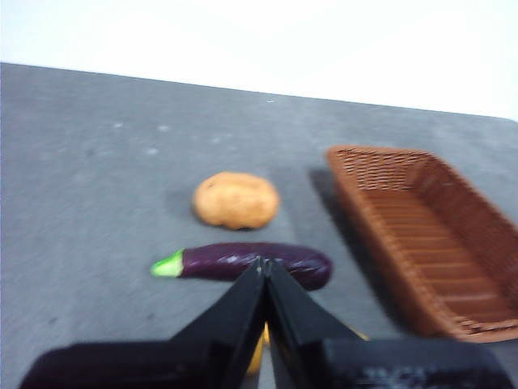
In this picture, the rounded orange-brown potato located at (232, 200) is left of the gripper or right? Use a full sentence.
In the photo, the rounded orange-brown potato located at (232, 200) is found to the left of the gripper.
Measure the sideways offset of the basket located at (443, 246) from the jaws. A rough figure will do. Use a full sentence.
With respect to the gripper tips, the lateral displacement of the basket located at (443, 246) is 22 cm to the right.
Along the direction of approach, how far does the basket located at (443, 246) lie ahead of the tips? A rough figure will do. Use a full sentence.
To be level with the basket located at (443, 246), the gripper must still advance 30 cm.
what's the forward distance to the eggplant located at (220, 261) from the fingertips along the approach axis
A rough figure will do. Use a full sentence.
In the gripper's forward direction, the gap from the tips to the eggplant located at (220, 261) measures 18 cm.
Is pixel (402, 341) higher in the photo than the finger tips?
No.
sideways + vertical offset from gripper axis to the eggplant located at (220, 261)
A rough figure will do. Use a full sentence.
In the gripper's own frame, pointing the fingers straight at the eggplant located at (220, 261) calls for a shift of 4 cm to the left and 10 cm down.
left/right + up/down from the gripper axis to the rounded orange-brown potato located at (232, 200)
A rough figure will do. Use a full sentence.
The sideways and vertical offset from the gripper's axis to the rounded orange-brown potato located at (232, 200) is 3 cm to the left and 7 cm down.
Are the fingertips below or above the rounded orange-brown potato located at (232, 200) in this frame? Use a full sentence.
In the frame, the fingertips are below the rounded orange-brown potato located at (232, 200).
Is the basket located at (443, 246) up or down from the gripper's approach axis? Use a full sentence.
In the tool frame, pointing straight at the basket located at (443, 246) requires the gripper to move down.
